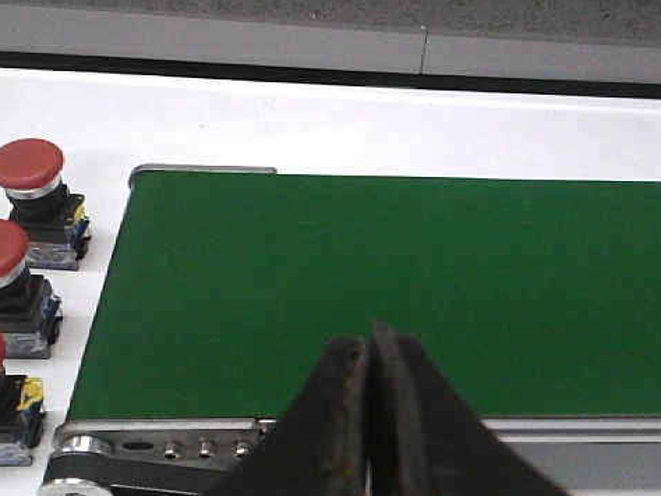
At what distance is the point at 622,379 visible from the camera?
0.300m

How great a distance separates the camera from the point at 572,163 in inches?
19.82

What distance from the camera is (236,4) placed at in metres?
0.507

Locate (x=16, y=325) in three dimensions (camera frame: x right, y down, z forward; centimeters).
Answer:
(-15.7, 3.8, 35.5)

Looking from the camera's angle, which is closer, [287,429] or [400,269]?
[287,429]

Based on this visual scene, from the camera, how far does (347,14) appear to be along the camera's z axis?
510 mm

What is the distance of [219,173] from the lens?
0.378m

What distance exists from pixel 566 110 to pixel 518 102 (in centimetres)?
4.0

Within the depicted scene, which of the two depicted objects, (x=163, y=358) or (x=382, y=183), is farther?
(x=382, y=183)

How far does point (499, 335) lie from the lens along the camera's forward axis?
12.36 inches

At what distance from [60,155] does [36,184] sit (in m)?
0.022

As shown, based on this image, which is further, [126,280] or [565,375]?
[126,280]

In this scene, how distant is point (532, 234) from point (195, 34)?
12.45 inches

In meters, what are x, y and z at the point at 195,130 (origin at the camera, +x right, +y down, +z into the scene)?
(-0.099, -0.087, 0.510)

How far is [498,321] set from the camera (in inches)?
12.57

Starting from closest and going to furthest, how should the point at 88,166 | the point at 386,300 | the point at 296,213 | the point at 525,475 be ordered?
the point at 525,475
the point at 386,300
the point at 296,213
the point at 88,166

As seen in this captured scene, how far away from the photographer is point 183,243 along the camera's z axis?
345 millimetres

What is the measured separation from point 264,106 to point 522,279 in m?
0.276

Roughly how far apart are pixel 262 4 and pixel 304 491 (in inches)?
19.13

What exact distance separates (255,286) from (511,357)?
12.3cm

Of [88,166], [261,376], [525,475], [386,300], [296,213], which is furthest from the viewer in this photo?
[88,166]

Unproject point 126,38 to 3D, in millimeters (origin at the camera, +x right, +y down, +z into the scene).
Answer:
(-158, -163, 538)

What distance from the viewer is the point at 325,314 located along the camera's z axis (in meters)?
0.319
